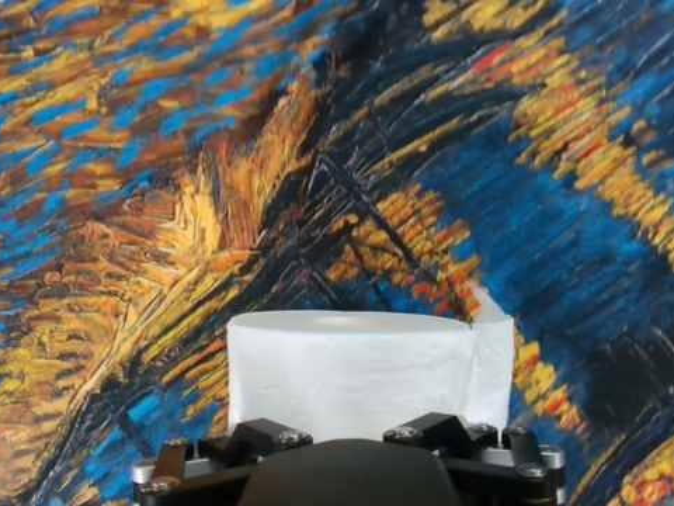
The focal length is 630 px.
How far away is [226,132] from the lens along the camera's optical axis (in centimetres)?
38.0

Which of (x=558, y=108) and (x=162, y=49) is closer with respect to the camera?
(x=558, y=108)

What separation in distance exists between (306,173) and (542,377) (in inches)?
7.16

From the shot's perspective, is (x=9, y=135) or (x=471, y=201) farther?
(x=9, y=135)

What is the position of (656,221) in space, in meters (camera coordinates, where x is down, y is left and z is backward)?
(-0.018, -0.182, -0.359)

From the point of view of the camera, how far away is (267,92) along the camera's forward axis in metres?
0.380

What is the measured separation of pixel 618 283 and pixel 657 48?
0.135m

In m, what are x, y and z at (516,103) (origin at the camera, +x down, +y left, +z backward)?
(-0.086, -0.103, -0.363)

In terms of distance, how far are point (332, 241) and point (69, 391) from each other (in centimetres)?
18.4

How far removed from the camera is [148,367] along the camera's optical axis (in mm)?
385

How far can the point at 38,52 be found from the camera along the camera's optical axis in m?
0.396

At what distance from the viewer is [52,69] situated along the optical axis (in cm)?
39.5

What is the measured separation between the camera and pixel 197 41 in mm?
385

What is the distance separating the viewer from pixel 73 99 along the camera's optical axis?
393 millimetres

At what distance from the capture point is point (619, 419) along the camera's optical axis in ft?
1.181

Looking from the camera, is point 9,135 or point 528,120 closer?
point 528,120

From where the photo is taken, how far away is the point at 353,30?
1.229 feet

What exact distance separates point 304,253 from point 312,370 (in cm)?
14.7

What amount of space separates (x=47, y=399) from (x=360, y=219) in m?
0.219

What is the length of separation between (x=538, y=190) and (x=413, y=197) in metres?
0.072

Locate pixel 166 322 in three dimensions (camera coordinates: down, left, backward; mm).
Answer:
(42, 103, -385)
